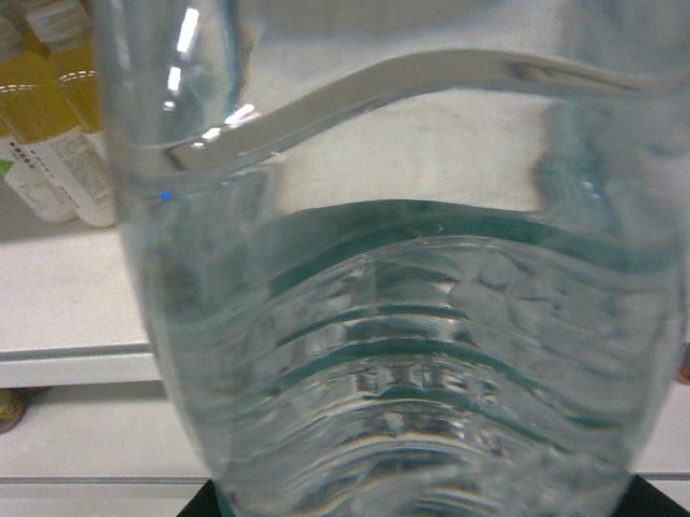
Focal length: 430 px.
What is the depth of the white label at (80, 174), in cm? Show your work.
Actual span ~ 8.6 cm
Edges: (52, 138), (114, 218)
Apparent span = sqrt((114 - 52)**2 + (218 - 138)**2) = 101 px
Depth = focal length * actual span / apparent span = 430 * 8.6 / 101 = 36.6 cm
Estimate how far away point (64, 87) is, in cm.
34.1
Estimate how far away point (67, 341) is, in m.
0.341
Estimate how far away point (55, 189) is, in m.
0.422
